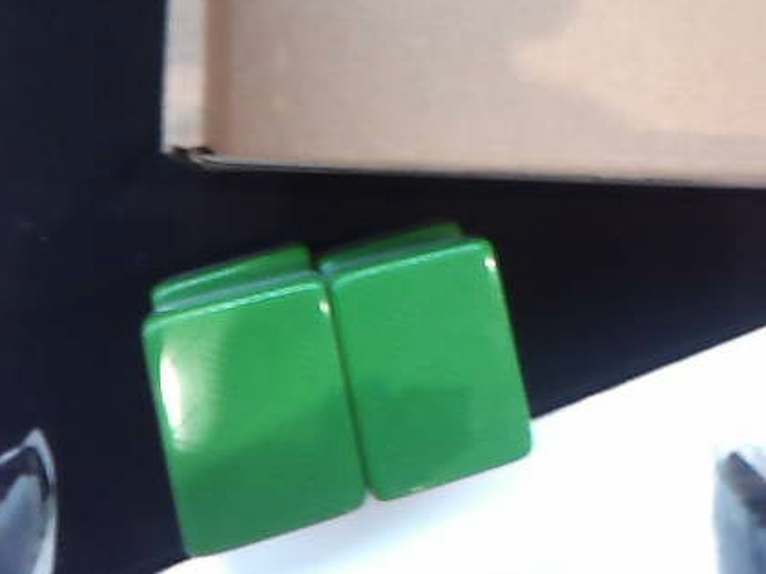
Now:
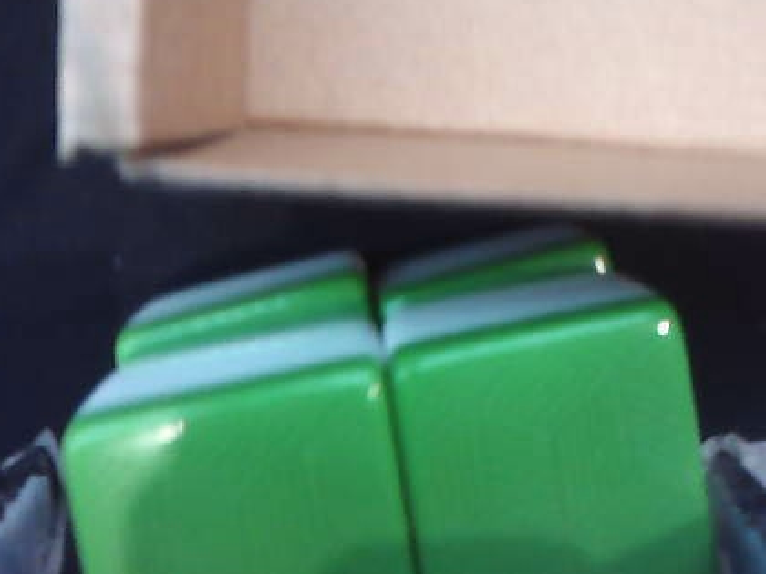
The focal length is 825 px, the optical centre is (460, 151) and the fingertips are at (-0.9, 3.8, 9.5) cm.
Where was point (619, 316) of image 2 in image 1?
[462, 246]
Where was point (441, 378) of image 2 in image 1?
[361, 285]
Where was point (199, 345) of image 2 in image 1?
[214, 287]
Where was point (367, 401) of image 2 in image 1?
[318, 300]
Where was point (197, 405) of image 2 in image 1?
[218, 305]
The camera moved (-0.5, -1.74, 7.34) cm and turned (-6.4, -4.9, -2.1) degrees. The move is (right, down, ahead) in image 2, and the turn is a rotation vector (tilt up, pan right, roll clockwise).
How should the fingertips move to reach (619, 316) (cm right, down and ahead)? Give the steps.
Same point in image 1: (462, 246)
Lens distortion: small
Corrected for the turn = (462, 246) rotated by (6.4, 4.9, 2.1) degrees = (531, 155)
Parallax in y = 155 − 316 = -161 px
Pixels from centre = 155 − 151 = 4 px
Depth = (focal length × move down − pixels from centre × move ahead) ÷ parallax = (825 × (-1.74) − 4 × 7.34) ÷ (-161) = (-1435.5 − 29.36) ÷ (-161) = -1464.86 ÷ (-161) = 9.1 cm
Right of the camera = (x − centre x) × depth ÷ focal length = (619 − 460) × 9.1 ÷ 825 = 1.8 cm
Down from the camera = (y − centre y) × depth ÷ focal length = (316 − 151) × 9.1 ÷ 825 = 1.8 cm
Offset = (right, down, depth) − fingertips = (1.8, 1.8, 9.1) − (-0.9, 3.8, 9.5) = (2.7, -2.0, -0.4) cm
Between the fingers? no
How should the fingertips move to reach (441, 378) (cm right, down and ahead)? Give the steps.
Same point in image 1: (361, 285)
Lens distortion: small
Corrected for the turn = (361, 285) rotated by (6.4, 4.9, 2.1) degrees = (430, 189)
Parallax in y = 189 − 378 = -189 px
Pixels from centre = 189 − 151 = 38 px
Depth = (focal length × move down − pixels from centre × move ahead) ÷ parallax = (825 × (-1.74) − 38 × 7.34) ÷ (-189) = (-1435.5 − 278.92) ÷ (-189) = -1714.42 ÷ (-189) = 9.1 cm
Right of the camera = (x − centre x) × depth ÷ focal length = (441 − 460) × 9.1 ÷ 825 = -0.2 cm
Down from the camera = (y − centre y) × depth ÷ focal length = (378 − 151) × 9.1 ÷ 825 = 2.5 cm
Offset = (right, down, depth) − fingertips = (-0.2, 2.5, 9.1) − (-0.9, 3.8, 9.5) = (0.7, -1.3, -0.4) cm
Between the fingers? maybe
